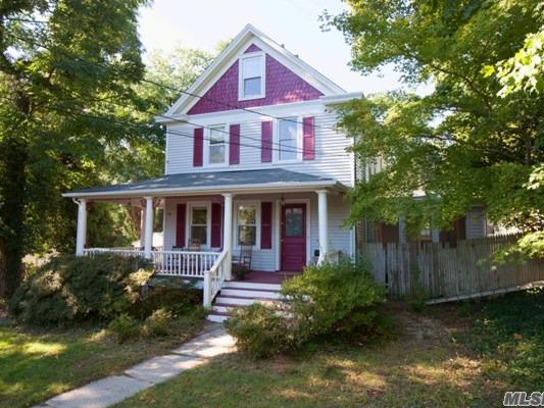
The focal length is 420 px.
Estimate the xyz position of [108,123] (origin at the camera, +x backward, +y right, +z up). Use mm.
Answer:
(-15691, -6211, 3046)

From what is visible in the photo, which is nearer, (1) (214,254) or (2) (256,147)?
(1) (214,254)

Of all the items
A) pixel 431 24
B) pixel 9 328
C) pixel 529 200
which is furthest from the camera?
pixel 9 328

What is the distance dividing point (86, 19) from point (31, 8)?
5.61ft

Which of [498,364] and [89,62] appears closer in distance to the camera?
[498,364]

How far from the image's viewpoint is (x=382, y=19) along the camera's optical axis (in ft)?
26.9

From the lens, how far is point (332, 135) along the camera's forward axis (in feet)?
42.2

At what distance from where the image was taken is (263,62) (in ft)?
45.9

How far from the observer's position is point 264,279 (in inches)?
446

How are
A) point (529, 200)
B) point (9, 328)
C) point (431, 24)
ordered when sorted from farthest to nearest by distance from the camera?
point (9, 328) → point (431, 24) → point (529, 200)

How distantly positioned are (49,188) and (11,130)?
9.42 feet

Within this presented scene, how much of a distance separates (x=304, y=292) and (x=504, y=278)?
6158 mm

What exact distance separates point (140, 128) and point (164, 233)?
499 centimetres

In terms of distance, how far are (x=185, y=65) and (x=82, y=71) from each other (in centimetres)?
1845

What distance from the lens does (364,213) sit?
874 centimetres

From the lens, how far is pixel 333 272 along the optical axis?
797cm

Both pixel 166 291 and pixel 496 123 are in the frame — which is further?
pixel 166 291

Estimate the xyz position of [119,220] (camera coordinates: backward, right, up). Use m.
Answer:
(-27.64, -10.18, -1.13)

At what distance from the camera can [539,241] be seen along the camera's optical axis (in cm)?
587

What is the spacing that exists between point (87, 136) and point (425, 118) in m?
12.1

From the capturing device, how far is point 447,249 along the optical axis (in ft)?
35.6

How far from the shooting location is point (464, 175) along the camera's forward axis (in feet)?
24.3

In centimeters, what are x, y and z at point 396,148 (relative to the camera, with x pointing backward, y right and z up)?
(-834, 249, 111)
